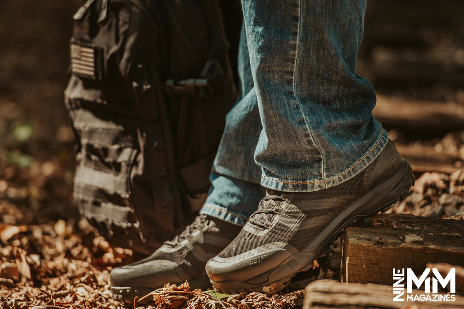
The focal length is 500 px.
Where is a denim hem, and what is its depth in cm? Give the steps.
Position in the image: (330, 182)
Edge pixels: (265, 187), (388, 140)
Span in the image = √((388 − 265)² + (187 − 140)²) = 132 px
Actual span ≈ 16.1 cm
Depth = focal length × actual span / span in the image = 500 × 16.1 / 132 = 61.0 cm
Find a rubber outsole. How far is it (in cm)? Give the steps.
Position in the image: (329, 236)
Edge pixels: (228, 293), (413, 175)
Span in the image = √((413 − 228)² + (293 − 175)²) = 219 px
Actual span ≈ 27.7 cm
Depth = focal length × actual span / span in the image = 500 × 27.7 / 219 = 63.2 cm
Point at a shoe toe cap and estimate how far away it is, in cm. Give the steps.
Position in the image: (245, 265)
Edge pixels: (207, 272), (291, 254)
Span in the image = √((291 − 207)² + (272 − 254)²) = 86 px
Actual span ≈ 10.7 cm
Depth = focal length × actual span / span in the image = 500 × 10.7 / 86 = 62.2 cm
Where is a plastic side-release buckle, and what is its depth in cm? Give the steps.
Position in the image: (189, 88)
Edge pixels: (164, 87), (212, 89)
Span in the image = √((212 − 164)² + (89 − 87)²) = 48 px
Actual span ≈ 7.3 cm
Depth = focal length × actual span / span in the image = 500 × 7.3 / 48 = 76.0 cm
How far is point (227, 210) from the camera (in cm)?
70.1
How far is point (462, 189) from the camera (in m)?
0.863
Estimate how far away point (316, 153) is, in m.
0.597
